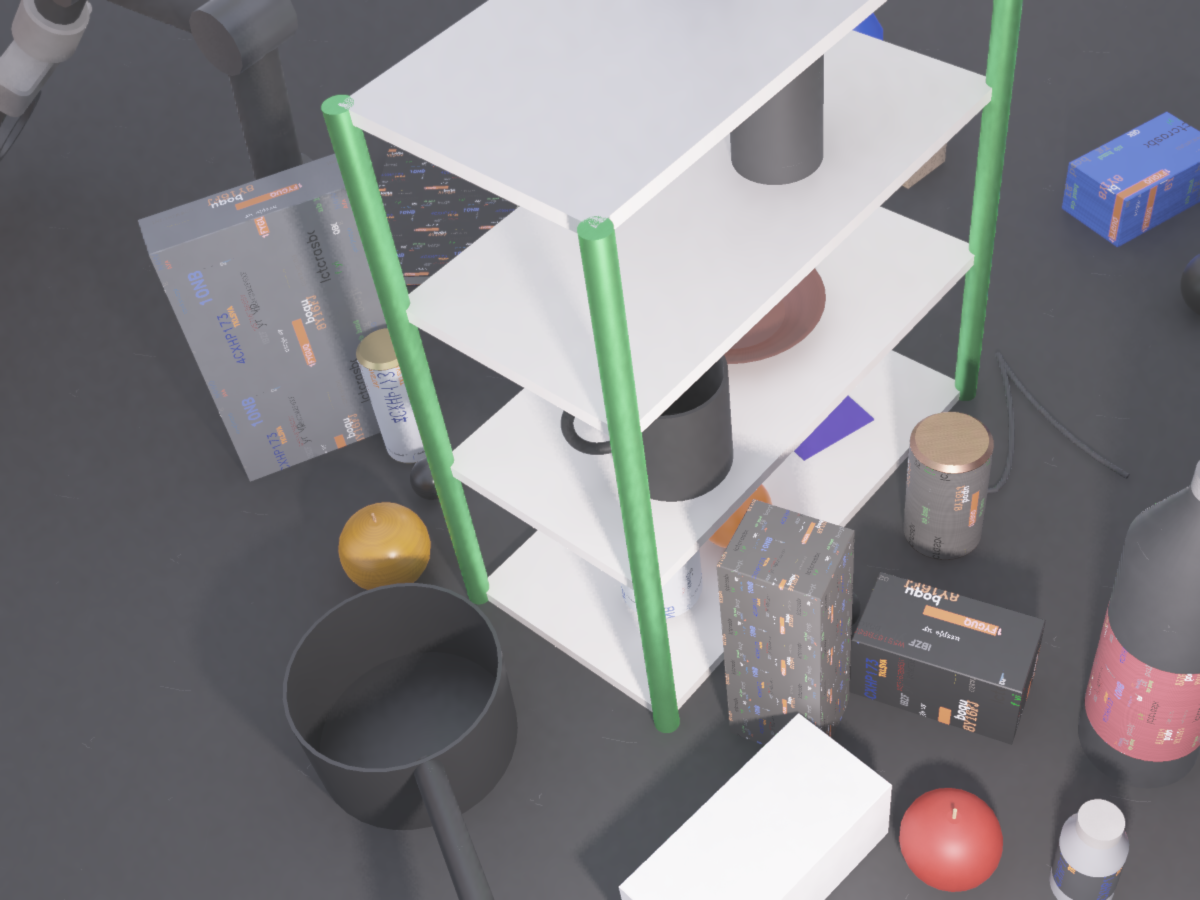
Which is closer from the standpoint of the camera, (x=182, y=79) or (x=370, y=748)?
(x=370, y=748)

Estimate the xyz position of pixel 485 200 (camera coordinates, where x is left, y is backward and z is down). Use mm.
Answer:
(127, -1616, -277)

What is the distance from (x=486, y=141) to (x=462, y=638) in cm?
48.8

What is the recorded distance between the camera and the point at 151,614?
1298 millimetres

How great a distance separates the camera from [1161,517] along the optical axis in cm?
92.3

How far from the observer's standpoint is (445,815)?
40.04 inches

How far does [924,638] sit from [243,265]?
63.3 centimetres

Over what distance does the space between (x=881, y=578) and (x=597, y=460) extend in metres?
0.243

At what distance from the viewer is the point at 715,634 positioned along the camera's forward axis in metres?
1.205

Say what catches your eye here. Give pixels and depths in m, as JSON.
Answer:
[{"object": "box", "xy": [786, 621], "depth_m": 1.000}]

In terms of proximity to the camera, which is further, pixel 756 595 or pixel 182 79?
pixel 182 79

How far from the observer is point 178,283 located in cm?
120.9

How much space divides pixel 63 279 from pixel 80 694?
0.573 m

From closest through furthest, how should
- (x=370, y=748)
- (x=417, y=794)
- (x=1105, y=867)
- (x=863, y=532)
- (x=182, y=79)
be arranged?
(x=1105, y=867), (x=417, y=794), (x=370, y=748), (x=863, y=532), (x=182, y=79)

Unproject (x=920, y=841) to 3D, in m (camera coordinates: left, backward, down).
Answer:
(-0.224, -1.017, 0.274)

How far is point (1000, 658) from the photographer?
108.6 centimetres

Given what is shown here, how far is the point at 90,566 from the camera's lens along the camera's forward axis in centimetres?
134.3

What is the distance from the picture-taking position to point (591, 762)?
3.775 ft
